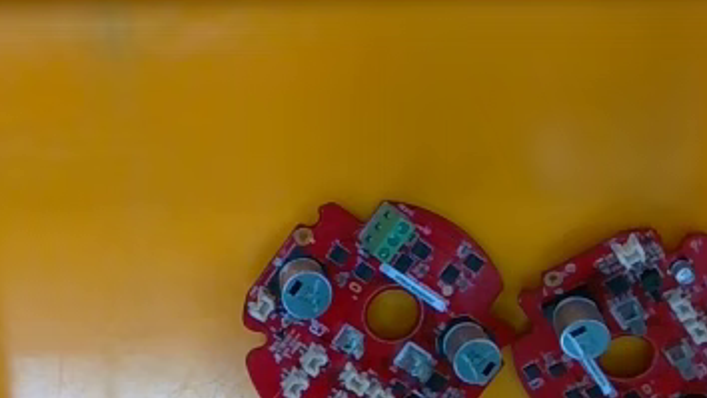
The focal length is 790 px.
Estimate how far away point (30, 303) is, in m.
0.28
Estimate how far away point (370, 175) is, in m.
0.26
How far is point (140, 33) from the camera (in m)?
0.25
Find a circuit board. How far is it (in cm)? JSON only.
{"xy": [326, 371], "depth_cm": 27.0}
